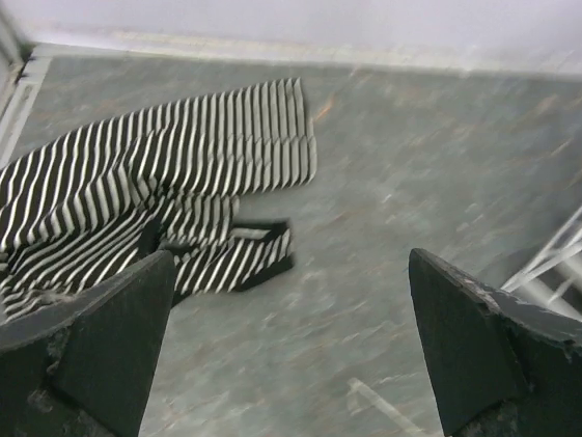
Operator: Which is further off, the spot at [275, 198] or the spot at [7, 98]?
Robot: spot at [7, 98]
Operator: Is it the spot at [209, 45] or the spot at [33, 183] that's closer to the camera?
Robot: spot at [33, 183]
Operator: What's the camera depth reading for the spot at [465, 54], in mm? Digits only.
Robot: 495
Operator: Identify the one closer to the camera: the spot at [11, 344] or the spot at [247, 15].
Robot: spot at [11, 344]
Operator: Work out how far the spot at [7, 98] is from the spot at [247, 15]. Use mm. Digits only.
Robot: 304
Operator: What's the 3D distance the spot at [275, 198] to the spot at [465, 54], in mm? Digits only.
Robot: 311
